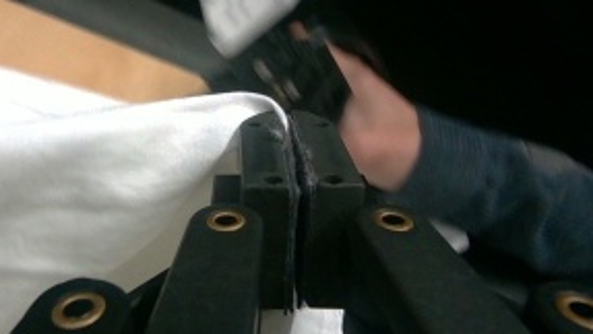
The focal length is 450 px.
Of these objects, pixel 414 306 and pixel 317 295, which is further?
pixel 317 295

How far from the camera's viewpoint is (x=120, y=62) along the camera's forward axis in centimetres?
35.5

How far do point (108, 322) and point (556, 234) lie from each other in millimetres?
349

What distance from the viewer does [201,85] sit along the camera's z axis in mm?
373

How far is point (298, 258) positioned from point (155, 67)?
1.050 feet

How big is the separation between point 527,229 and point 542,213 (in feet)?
0.048

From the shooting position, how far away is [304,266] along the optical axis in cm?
8.6

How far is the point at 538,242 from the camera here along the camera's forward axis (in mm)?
334

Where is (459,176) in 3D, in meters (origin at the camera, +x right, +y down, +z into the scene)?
(0.107, 0.005, 0.315)

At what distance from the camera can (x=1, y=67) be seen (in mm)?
310

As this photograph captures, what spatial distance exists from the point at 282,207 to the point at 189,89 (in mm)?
302

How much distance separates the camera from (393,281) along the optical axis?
0.064 metres

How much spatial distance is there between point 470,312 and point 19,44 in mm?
385

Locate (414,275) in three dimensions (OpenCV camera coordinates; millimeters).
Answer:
(16, 15, 64)

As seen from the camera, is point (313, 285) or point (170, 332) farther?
point (313, 285)

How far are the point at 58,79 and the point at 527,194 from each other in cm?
34.8

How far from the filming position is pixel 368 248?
0.236 feet

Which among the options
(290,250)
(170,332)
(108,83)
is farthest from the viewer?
(108,83)

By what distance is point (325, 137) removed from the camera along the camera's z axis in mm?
102

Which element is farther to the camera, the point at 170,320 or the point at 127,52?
the point at 127,52

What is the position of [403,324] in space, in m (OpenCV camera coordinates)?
(0.013, 0.020, 0.060)

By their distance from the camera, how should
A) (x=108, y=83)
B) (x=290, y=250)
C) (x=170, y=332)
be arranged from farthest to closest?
(x=108, y=83), (x=290, y=250), (x=170, y=332)

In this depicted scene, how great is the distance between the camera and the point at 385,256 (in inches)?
2.69
